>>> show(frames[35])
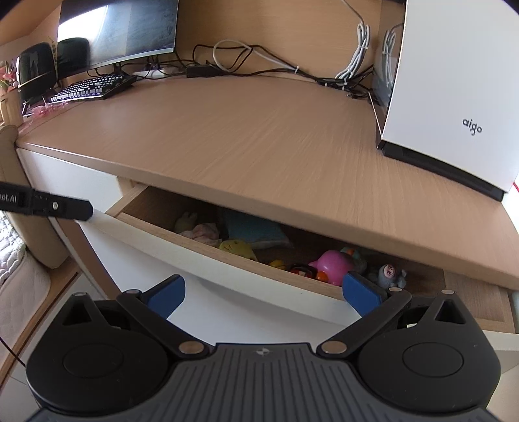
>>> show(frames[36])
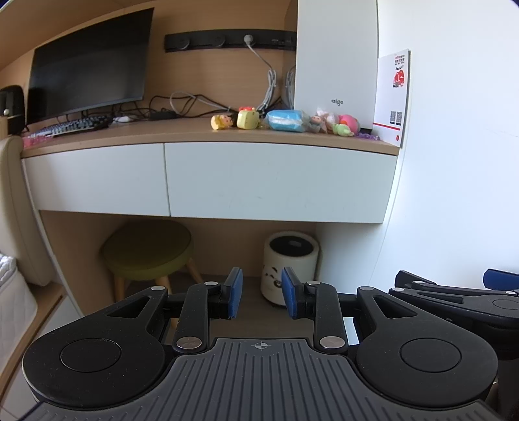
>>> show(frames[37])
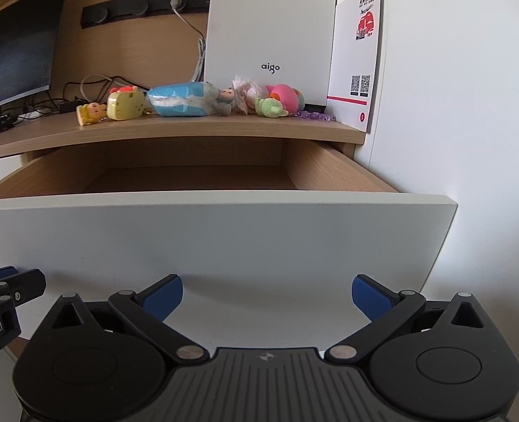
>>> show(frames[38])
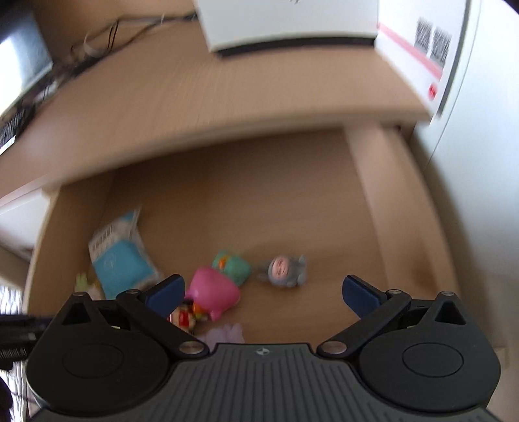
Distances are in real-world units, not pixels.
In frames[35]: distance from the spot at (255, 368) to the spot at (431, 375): 1.7 in
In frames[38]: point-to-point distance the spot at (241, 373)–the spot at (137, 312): 1.8 in
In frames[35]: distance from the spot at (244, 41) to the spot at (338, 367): 27.7 in
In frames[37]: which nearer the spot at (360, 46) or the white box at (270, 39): the spot at (360, 46)
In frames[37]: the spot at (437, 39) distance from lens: 6.1 in
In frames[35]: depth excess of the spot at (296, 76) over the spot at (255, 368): 19.8 in
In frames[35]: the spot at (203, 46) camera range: 21.3 in
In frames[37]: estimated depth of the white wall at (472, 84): 5.2 in
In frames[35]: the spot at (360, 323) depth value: 2.6 in
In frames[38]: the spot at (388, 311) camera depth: 2.9 in
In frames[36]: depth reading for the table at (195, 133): 16.4 in
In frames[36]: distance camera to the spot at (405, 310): 2.8 in
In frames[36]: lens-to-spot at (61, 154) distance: 16.1 in
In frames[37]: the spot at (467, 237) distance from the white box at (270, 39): 15.0 in
